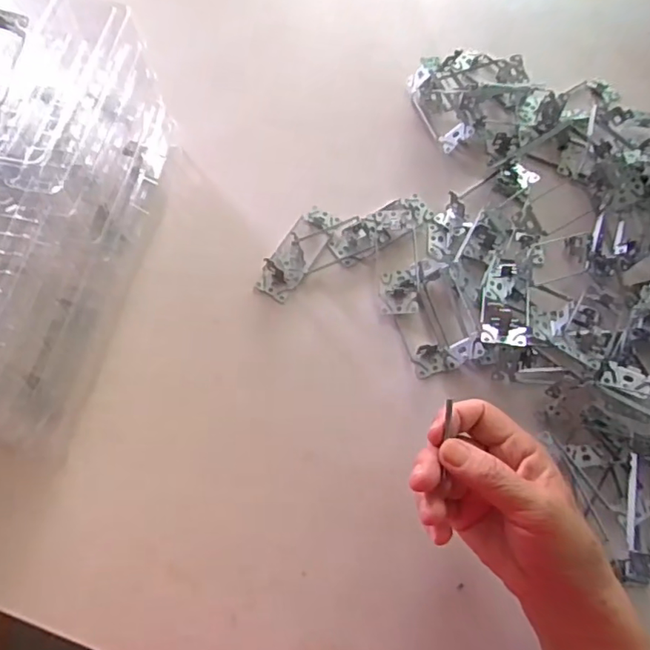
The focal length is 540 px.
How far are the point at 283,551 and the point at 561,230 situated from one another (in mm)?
389

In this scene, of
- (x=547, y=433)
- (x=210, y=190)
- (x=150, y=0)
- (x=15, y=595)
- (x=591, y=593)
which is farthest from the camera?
(x=150, y=0)

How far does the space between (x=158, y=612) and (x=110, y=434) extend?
0.471 feet

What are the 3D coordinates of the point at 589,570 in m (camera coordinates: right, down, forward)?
(0.156, 0.147, 0.327)

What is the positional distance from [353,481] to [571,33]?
0.590 meters

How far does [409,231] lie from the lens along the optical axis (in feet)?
1.707

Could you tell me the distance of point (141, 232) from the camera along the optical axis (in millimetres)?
514

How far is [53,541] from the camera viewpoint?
1.311 ft

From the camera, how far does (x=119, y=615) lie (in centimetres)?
38.3

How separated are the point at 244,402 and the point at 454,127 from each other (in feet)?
1.160

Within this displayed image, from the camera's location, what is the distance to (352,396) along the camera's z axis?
44.7 centimetres

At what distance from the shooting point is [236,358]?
0.464m

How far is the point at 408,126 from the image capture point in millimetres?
587

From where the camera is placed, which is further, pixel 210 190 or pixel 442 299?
pixel 210 190

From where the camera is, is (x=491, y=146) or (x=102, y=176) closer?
(x=102, y=176)

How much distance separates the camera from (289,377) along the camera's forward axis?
455 mm

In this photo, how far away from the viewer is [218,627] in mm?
382

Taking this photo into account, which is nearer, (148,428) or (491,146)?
(148,428)

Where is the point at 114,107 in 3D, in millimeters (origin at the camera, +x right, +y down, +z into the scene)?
(-180, -184, 458)

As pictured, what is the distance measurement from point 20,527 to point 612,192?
58.6cm

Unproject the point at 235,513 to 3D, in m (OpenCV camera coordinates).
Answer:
(-0.071, 0.149, 0.415)

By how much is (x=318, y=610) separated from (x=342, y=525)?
6.4 centimetres

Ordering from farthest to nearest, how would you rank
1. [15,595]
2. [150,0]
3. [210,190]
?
[150,0], [210,190], [15,595]
